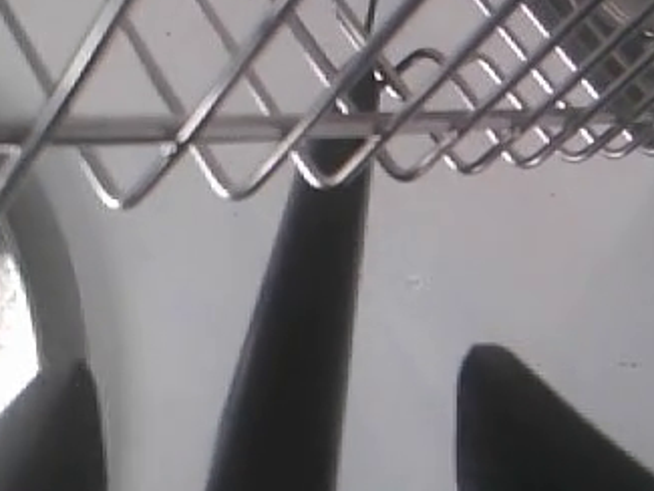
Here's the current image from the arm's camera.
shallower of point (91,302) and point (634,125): point (634,125)
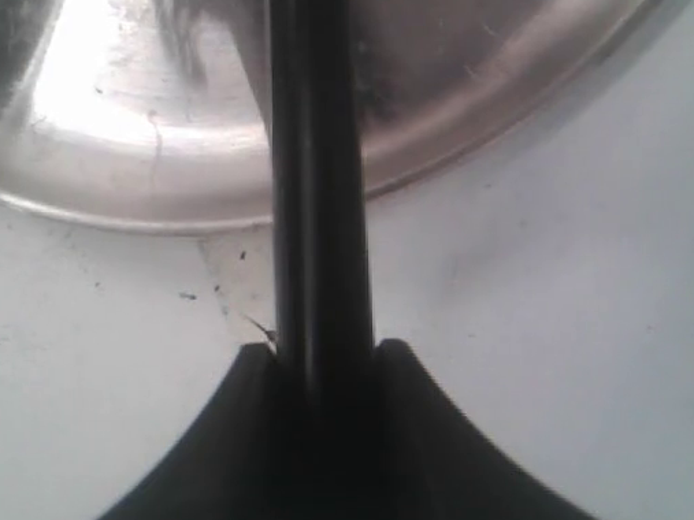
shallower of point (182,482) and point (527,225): point (182,482)
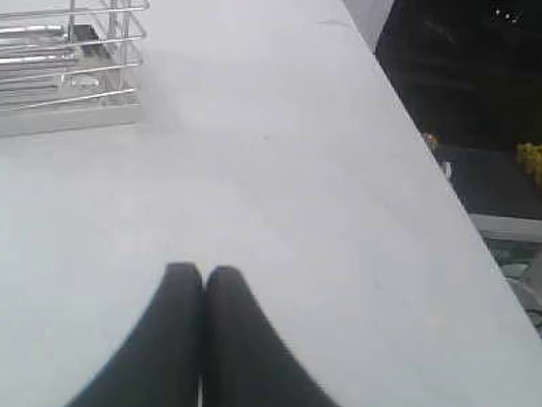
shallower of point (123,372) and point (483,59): point (123,372)
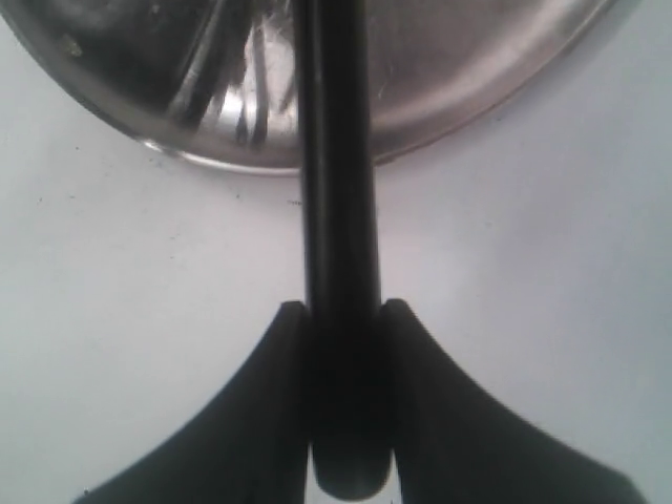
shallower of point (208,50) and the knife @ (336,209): knife @ (336,209)
